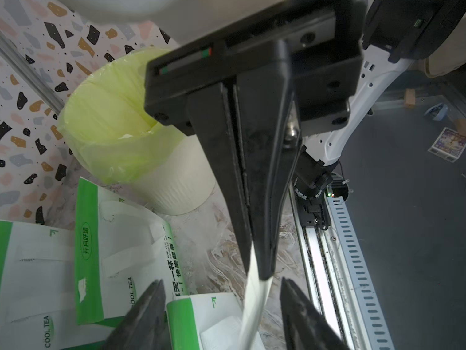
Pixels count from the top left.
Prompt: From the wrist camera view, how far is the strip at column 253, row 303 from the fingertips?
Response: Approximately 1.5cm.

